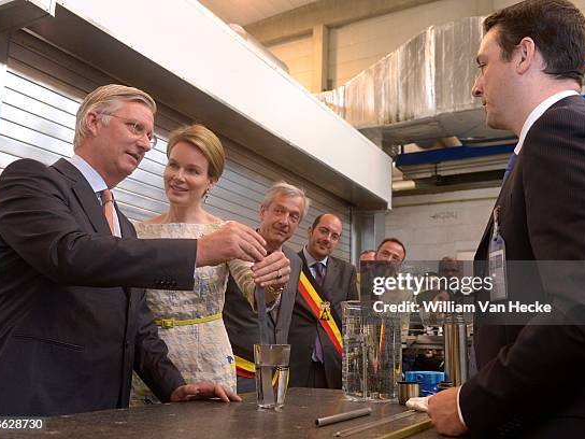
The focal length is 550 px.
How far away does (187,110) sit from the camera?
3.14 m

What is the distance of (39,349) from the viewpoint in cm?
107

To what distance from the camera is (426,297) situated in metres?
2.57

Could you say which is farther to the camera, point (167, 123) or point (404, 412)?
point (167, 123)

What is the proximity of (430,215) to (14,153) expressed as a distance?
179 inches

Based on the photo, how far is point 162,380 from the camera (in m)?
1.29

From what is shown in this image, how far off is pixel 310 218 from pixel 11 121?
2.71 meters

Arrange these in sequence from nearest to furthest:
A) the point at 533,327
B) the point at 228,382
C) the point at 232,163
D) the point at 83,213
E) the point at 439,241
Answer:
the point at 533,327
the point at 83,213
the point at 228,382
the point at 232,163
the point at 439,241

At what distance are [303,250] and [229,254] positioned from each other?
6.96 ft

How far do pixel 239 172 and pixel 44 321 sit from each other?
270cm

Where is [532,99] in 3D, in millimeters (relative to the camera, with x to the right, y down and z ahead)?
(426, -212, 972)

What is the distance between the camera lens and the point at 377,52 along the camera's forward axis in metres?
6.34

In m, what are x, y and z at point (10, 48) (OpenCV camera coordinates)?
(-1.14, -0.69, 2.24)

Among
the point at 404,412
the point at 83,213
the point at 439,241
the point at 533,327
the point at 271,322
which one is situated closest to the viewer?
the point at 533,327

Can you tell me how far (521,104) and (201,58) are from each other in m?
2.19

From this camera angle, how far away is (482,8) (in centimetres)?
574

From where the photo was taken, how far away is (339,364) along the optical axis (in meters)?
2.74

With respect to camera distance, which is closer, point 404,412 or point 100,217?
point 404,412

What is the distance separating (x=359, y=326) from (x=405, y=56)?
3.87 meters

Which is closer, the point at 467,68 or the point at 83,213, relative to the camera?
the point at 83,213

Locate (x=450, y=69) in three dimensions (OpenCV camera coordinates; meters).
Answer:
(1.26, -1.20, 4.39)

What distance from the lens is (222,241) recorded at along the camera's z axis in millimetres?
1113

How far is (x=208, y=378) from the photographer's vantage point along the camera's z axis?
1.58 m
